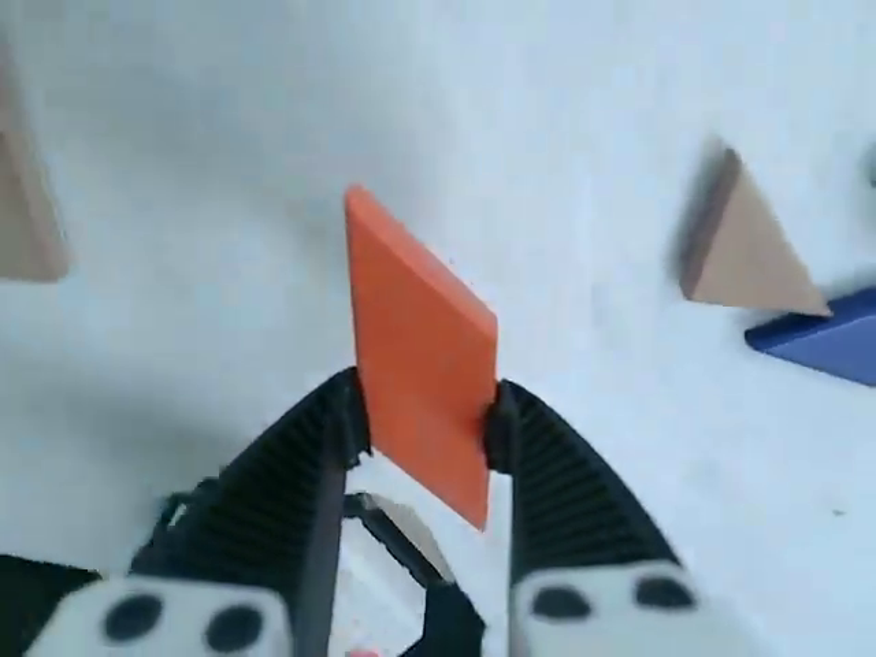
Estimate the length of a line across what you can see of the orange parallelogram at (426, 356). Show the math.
Real span: about 2.7 cm
Opposite edges: (356, 362), (496, 351)
Span in pixels = sqrt((496 - 356)^2 + (362 - 351)^2) = 140 px
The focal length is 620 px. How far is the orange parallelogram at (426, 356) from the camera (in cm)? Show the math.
Depth = focal length * real span / span in pixels = 620 * 2.7 / 140 = 12.0 cm
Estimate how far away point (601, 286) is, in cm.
15.1
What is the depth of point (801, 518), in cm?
18.5
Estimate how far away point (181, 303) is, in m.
0.17
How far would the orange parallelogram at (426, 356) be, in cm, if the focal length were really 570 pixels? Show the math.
Depth = focal length * real span / span in pixels = 570 * 2.7 / 140 = 11.0 cm
